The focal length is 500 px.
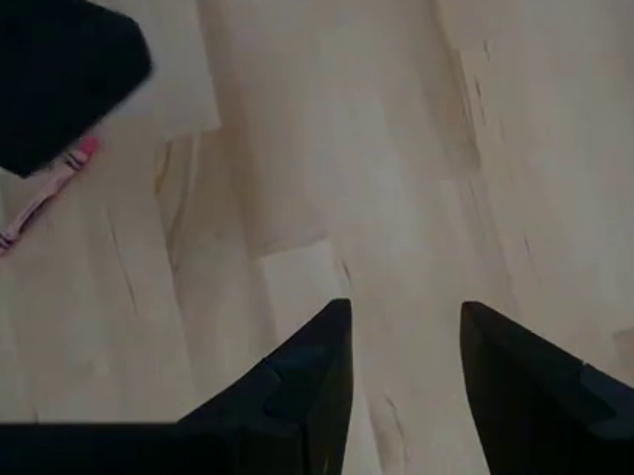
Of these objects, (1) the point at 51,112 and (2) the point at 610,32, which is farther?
(2) the point at 610,32

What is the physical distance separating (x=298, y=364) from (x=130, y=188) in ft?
0.836

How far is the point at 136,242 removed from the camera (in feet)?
0.980

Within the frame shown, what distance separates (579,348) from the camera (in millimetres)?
259

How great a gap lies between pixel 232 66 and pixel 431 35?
0.118 metres

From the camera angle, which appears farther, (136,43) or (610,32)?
(610,32)

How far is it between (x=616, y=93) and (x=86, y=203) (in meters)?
0.312

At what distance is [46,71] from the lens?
151 mm

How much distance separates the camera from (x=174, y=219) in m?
0.296

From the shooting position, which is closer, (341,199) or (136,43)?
(136,43)

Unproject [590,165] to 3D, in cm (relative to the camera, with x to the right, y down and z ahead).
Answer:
(15.3, -4.0, 26.5)

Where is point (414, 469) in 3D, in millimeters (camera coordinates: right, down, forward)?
(53, 126, 266)

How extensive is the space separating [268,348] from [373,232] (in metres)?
0.088

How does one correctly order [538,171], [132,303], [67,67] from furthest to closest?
[132,303]
[538,171]
[67,67]

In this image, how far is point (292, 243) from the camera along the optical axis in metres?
0.286

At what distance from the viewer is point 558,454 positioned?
0.202 feet

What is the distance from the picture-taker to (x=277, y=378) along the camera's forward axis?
7.1cm

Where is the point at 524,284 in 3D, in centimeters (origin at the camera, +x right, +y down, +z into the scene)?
(11.4, 2.6, 26.6)

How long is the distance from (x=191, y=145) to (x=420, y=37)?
0.485ft

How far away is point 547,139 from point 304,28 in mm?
155

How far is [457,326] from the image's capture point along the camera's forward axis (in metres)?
0.269

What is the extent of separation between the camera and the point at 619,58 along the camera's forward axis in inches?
10.53

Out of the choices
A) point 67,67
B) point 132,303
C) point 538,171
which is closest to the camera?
point 67,67
